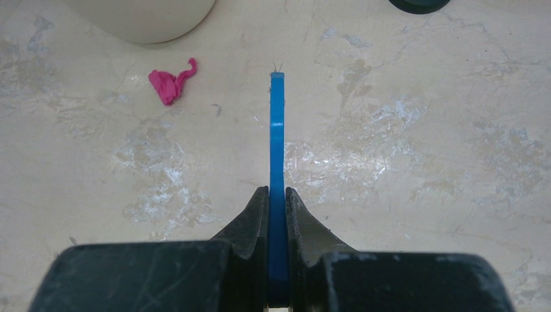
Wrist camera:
- pixel (530, 161) camera distance: 0.376 meters
- depth at pixel (323, 60): 0.398 meters
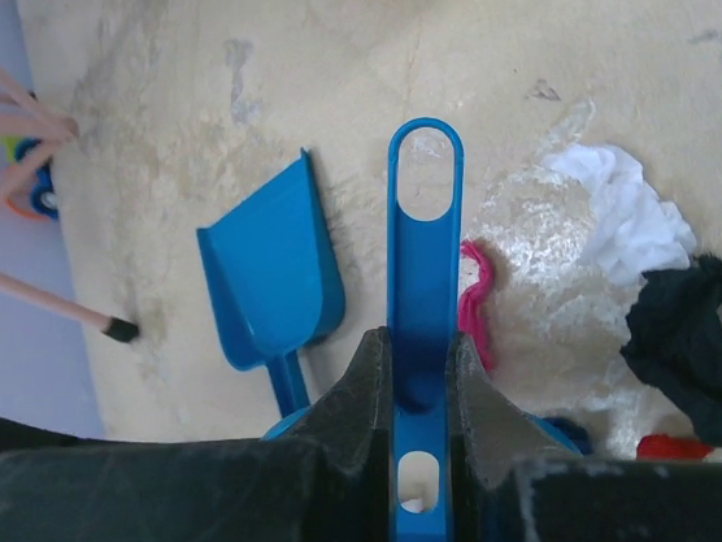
- pixel (394, 303) camera distance: 0.142 meters
- depth at pixel (140, 53): 0.479 meters
